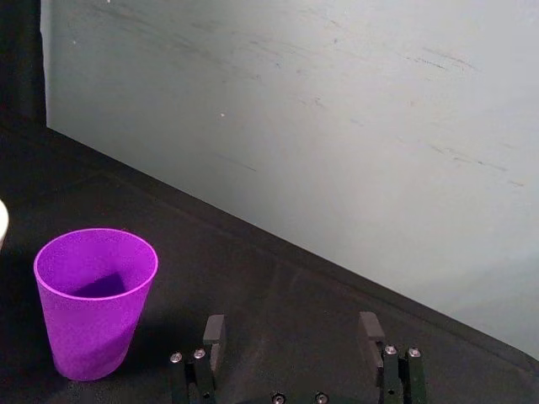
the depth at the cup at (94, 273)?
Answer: The cup at (94, 273) is at a depth of 0.225 metres.
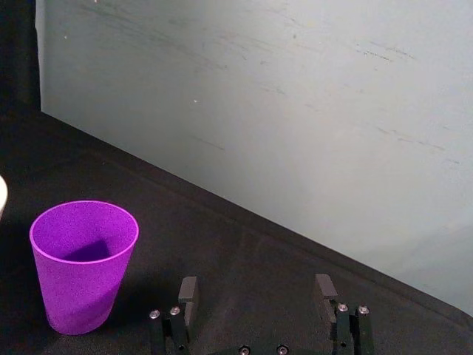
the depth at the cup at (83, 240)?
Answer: The cup at (83, 240) is at a depth of 0.225 metres.
